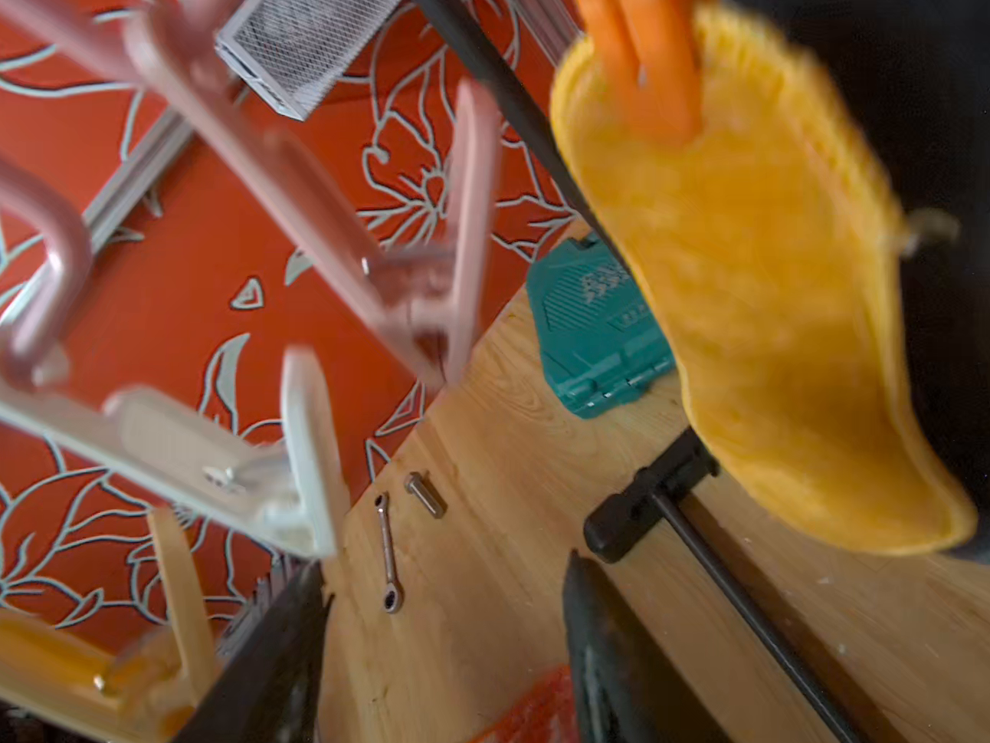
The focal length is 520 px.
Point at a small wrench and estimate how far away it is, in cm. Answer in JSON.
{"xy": [391, 570], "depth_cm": 56.1}
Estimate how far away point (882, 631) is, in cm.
28.3
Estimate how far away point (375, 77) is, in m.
0.60
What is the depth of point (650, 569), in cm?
38.3
